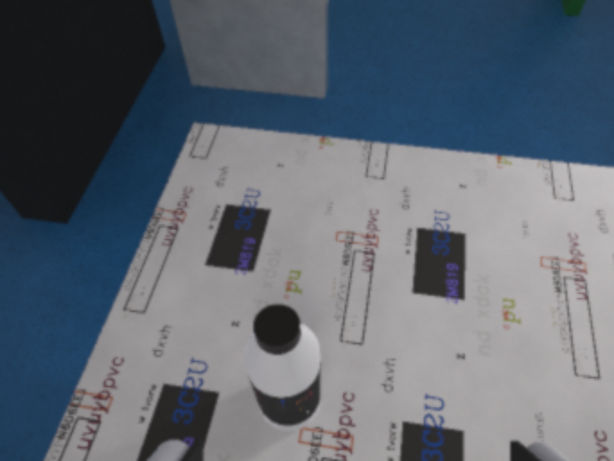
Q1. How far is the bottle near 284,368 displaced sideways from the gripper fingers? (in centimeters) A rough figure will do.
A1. 3 centimeters to the left

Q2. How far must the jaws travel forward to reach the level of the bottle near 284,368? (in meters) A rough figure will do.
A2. about 0.20 meters

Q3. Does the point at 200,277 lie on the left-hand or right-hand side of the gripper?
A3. left

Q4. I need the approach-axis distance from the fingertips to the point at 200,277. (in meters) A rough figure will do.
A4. about 0.38 meters

